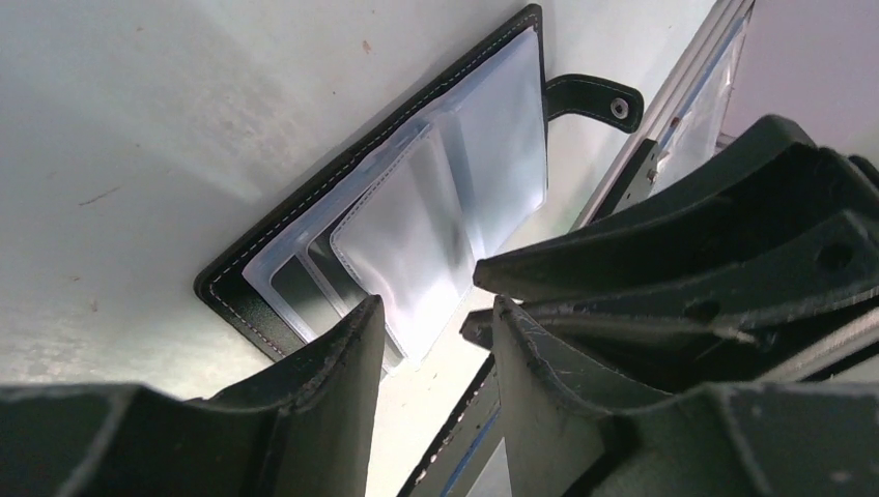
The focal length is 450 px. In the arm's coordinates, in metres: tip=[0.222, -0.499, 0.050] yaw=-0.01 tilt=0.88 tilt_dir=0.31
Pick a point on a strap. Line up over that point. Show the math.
Strap: pixel (593, 97)
Where the gripper would land: (386, 273)
Error right in the picture ~ 0.124 m
Error up in the picture ~ 0.036 m
Picture right, in the arm's axes = (cos(yaw), sin(yaw)) = (cos(-0.01), sin(-0.01)) = (1.000, -0.010)
Picture up, in the arm's axes = (-sin(yaw), cos(yaw)) = (0.010, 1.000)
Move = error right * picture right + error up * picture up = 0.124 * (1.000, -0.010) + 0.036 * (0.010, 1.000) = (0.124, 0.035) m
Target = tip + move = (0.222, -0.499) + (0.124, 0.035) = (0.346, -0.464) m
Distance to move = sqrt(0.124**2 + 0.035**2) = 0.129 m
Lined up to begin with (within 0.02 m)? 0.129 >= 0.02, so no
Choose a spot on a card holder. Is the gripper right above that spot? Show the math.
Card holder: pixel (306, 280)
Where the gripper would land: (386, 273)
Error right in the picture ~ -0.030 m
Error up in the picture ~ 0.015 m
Picture right, in the arm's axes = (cos(yaw), sin(yaw)) = (cos(-0.01), sin(-0.01)) = (1.000, -0.010)
Picture up, in the arm's axes = (-sin(yaw), cos(yaw)) = (0.010, 1.000)
Move = error right * picture right + error up * picture up = -0.030 * (1.000, -0.010) + 0.015 * (0.010, 1.000) = (-0.030, 0.015) m
Target = tip + move = (0.222, -0.499) + (-0.030, 0.015) = (0.192, -0.484) m
Distance to move = sqrt((-0.030)**2 + 0.015**2) = 0.034 m
Lined up (within 0.02 m)? 0.034 >= 0.02, so no
